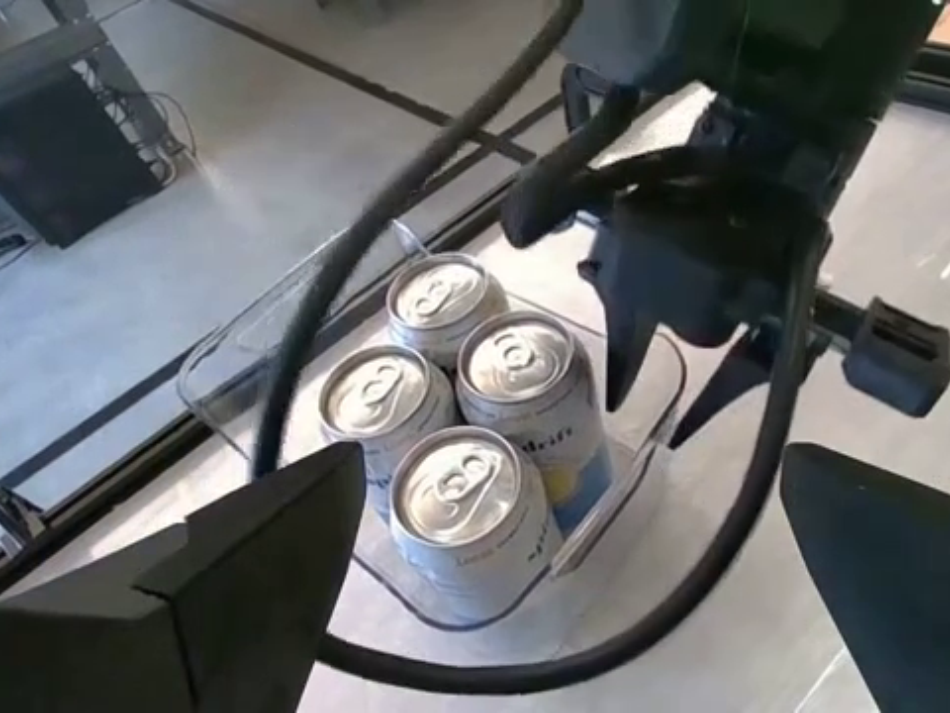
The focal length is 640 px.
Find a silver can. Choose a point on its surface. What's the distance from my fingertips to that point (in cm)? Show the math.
Where the fingertips would meet: pixel (584, 474), depth ≈ 11.0 cm
Silver can: pixel (448, 296), depth ≈ 33.5 cm
Ahead = object depth − fingertip depth = 33.5 − 11.0 = 22.5 cm
Right of the fingertips ≈ -5.0 cm
Down from the fingertips ≈ -5.3 cm
Distance = √(ahead² + right² + down²) = √(22.5² + (-5.0)² + (-5.3)²) = 23.7 cm
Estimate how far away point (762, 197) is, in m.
0.210
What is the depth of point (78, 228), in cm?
246.8
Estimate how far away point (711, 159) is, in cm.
22.2
